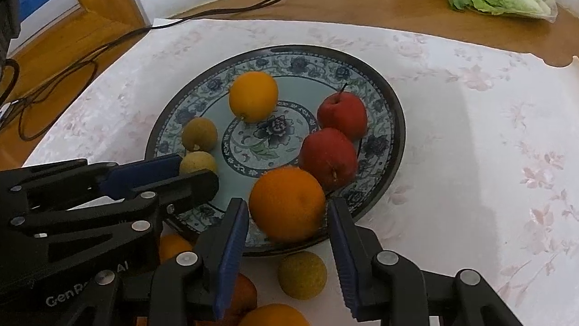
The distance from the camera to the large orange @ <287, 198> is 11.0 cm.
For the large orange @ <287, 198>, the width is 3.2 cm.
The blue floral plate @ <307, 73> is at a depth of 22.5 cm.
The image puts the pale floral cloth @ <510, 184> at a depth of 13.3 cm.
